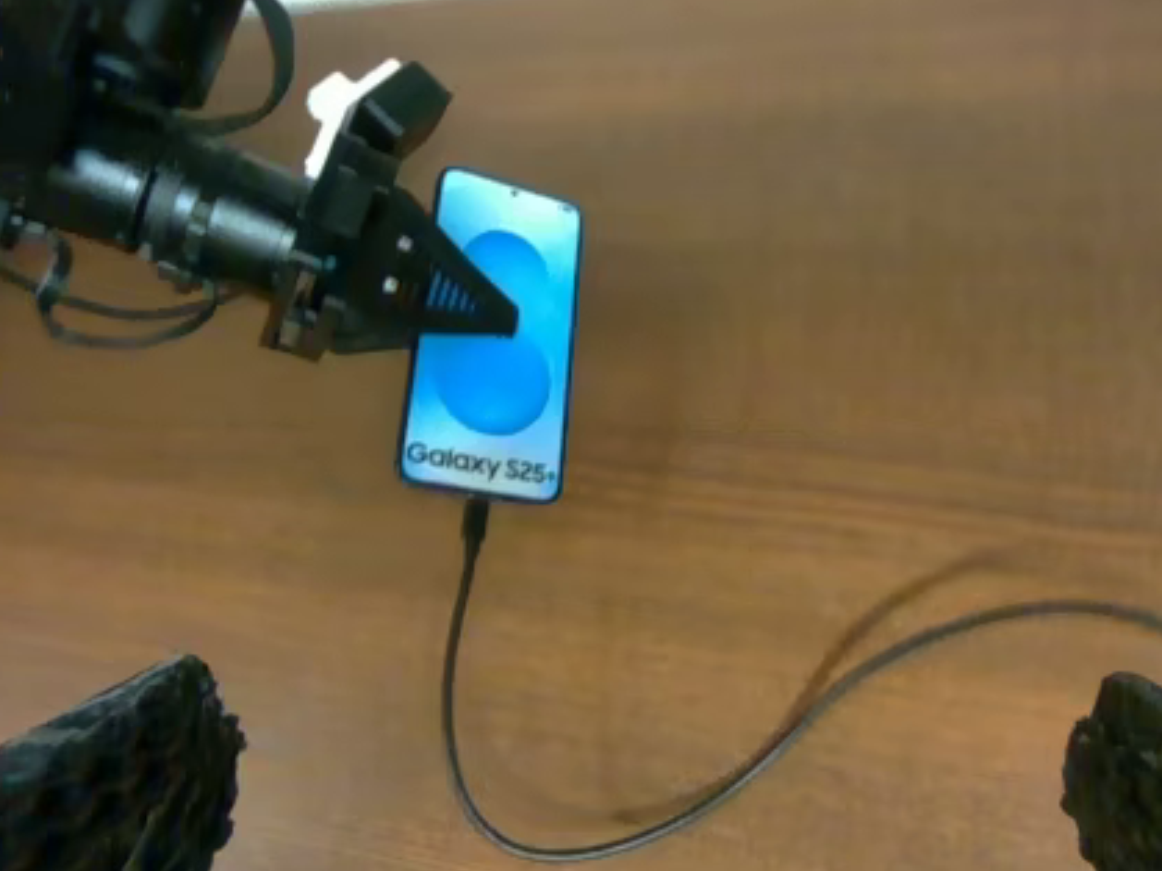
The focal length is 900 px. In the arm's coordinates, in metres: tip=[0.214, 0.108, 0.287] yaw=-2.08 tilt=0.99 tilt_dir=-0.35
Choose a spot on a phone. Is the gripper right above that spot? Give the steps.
Phone: pixel (486, 409)
Going straight down, the gripper lands at: (849, 866)
Error right in the picture ≈ -0.139 m
Error up in the picture ≈ 0.181 m
Picture right, in the arm's axes = (cos(yaw), sin(yaw)) = (cos(-2.08), sin(-2.08)) = (-0.487, -0.873)
Picture up, in the arm's axes = (-sin(yaw), cos(yaw)) = (0.873, -0.487)
Move = error right · picture right + error up · picture up = -0.139 · (-0.487, -0.873) + 0.181 · (0.873, -0.487) = (0.226, 0.033) m
Target = tip + move = (0.214, 0.108) + (0.226, 0.033) = (0.440, 0.141) m
Distance to move = √(0.226² + 0.033²) = 0.228 m
Lined up (within 0.02 m)? 0.228 ≥ 0.02, so no
